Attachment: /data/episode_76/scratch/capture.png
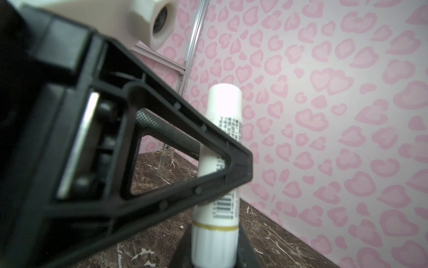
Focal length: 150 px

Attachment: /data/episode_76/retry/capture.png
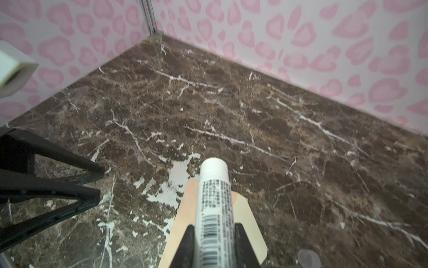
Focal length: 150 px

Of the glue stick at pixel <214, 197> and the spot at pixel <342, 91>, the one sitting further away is the spot at pixel <342, 91>.
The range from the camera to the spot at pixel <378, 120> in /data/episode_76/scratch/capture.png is 44.6 cm.
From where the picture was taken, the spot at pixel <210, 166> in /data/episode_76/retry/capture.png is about 11.5 cm away.
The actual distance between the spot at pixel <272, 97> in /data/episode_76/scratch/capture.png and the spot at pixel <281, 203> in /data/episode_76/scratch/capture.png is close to 38.7 cm.
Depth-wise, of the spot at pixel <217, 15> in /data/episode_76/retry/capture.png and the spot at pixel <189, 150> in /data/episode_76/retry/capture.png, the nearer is the spot at pixel <189, 150> in /data/episode_76/retry/capture.png.
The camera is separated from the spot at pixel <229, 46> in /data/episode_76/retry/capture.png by 58.3 cm.
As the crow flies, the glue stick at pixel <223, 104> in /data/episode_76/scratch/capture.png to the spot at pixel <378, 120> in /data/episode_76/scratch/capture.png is 60.4 cm.
